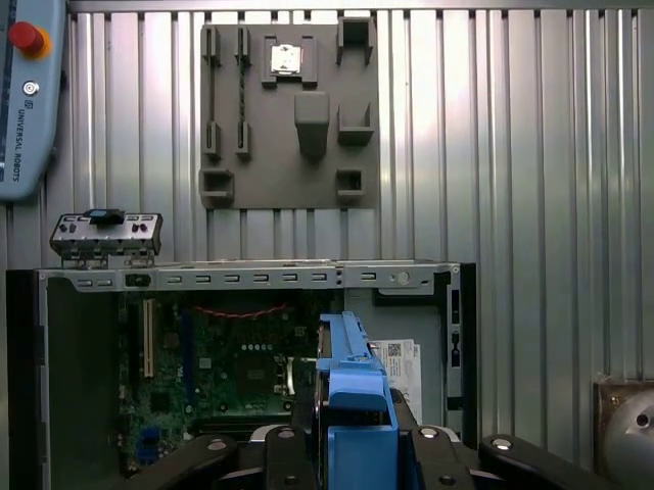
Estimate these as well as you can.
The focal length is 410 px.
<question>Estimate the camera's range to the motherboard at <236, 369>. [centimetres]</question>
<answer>Close to 46.0cm.</answer>
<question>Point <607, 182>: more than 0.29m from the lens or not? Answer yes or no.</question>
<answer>Yes.</answer>
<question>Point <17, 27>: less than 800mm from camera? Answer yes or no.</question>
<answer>Yes.</answer>
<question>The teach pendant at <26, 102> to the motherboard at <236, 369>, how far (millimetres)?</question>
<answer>Just about 377mm.</answer>
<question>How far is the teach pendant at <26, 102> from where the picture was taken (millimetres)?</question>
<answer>Roughly 441mm from the viewpoint.</answer>
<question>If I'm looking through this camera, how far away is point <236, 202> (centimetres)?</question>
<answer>I'd estimate 47.4cm.</answer>
